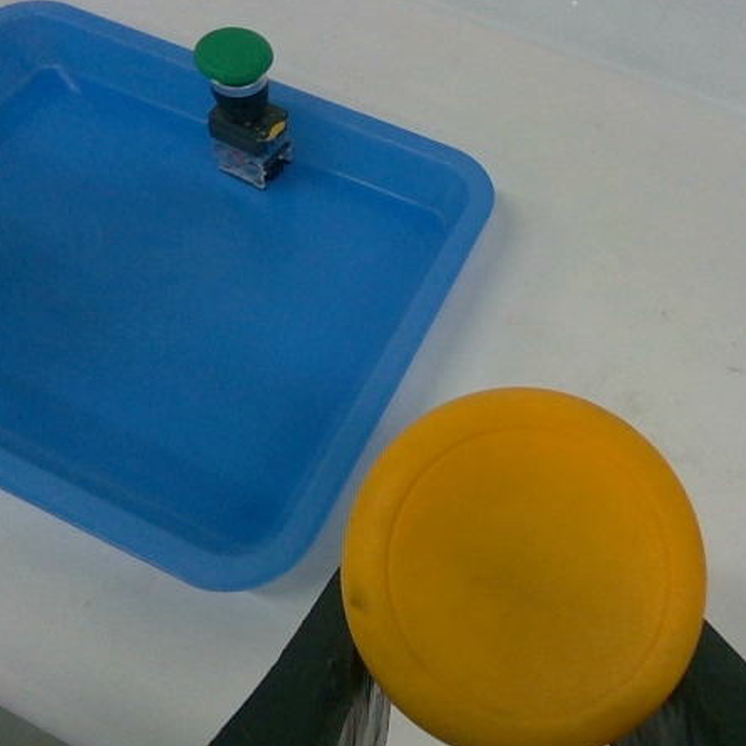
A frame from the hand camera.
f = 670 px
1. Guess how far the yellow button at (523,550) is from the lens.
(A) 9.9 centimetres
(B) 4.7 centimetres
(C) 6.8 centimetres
C
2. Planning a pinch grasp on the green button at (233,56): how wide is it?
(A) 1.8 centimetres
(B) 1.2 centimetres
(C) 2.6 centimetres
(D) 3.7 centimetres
D
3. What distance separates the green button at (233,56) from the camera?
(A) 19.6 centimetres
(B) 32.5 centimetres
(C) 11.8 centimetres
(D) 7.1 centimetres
B
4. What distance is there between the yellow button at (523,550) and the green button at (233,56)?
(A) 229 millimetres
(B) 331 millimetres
B
